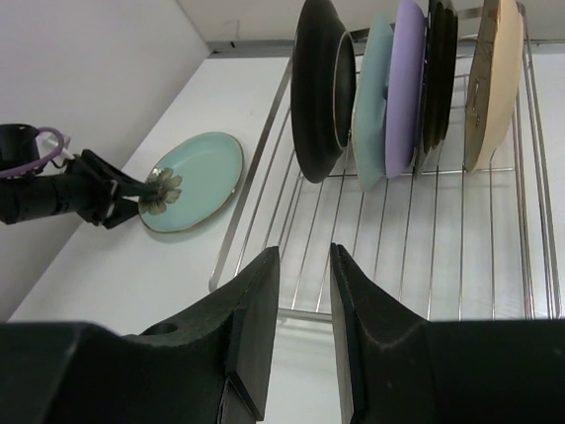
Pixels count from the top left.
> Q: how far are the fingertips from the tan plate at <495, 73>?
It measures 267mm.
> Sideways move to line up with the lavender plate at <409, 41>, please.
My estimate is 91mm right.
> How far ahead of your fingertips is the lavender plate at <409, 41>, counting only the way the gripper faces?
Still 266mm.
